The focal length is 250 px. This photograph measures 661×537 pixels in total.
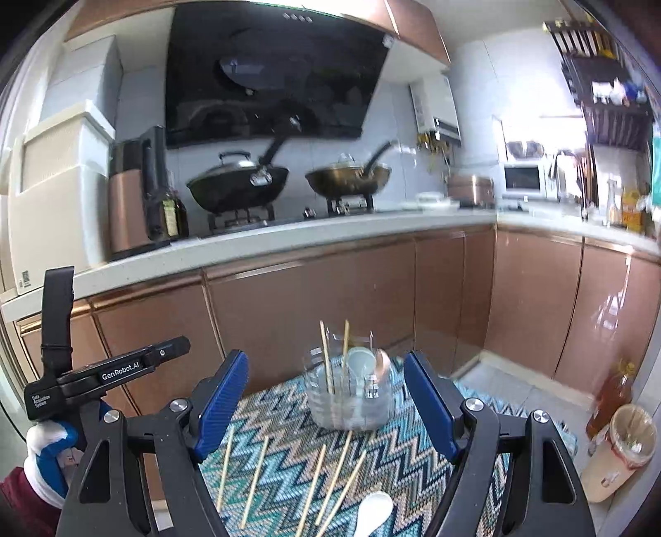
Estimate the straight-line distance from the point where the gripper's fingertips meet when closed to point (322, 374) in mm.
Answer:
305

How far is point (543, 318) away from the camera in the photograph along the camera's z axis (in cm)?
81.8

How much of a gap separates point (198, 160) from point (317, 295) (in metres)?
0.765

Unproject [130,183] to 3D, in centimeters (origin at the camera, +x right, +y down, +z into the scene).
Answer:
(-40.5, -21.5, 37.2)

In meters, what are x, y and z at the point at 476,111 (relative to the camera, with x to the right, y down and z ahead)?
(1.048, -1.234, 1.217)

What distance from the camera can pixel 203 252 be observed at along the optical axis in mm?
431

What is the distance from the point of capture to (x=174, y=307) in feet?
1.407

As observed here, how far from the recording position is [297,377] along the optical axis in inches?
22.82

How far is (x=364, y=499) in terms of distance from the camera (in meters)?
0.251

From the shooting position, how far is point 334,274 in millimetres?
592

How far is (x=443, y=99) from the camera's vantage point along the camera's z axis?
47.13 inches

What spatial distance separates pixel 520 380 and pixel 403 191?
4.087ft

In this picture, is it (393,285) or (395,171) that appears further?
(395,171)

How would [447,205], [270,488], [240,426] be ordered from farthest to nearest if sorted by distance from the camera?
[447,205] > [240,426] > [270,488]

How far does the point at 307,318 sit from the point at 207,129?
0.822 metres

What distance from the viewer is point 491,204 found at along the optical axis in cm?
129.4

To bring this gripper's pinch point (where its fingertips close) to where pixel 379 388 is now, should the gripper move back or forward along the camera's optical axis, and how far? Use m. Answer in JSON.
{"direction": "forward", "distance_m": 0.243}

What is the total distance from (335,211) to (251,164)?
0.390 m

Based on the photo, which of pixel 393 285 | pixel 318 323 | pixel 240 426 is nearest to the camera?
pixel 240 426

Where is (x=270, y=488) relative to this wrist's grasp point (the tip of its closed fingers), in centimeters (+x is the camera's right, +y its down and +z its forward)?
(-8.6, 26.8, 15.9)

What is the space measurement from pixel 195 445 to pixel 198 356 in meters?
0.477

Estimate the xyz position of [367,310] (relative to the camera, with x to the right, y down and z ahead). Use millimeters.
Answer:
(109, 62, 668)

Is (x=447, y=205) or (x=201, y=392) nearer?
(x=201, y=392)

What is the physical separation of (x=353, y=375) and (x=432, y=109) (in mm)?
1591

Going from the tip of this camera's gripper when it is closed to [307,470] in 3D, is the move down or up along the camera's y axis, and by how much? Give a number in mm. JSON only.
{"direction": "down", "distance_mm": 253}

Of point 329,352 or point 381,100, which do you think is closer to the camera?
point 329,352

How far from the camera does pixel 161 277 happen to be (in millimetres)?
404
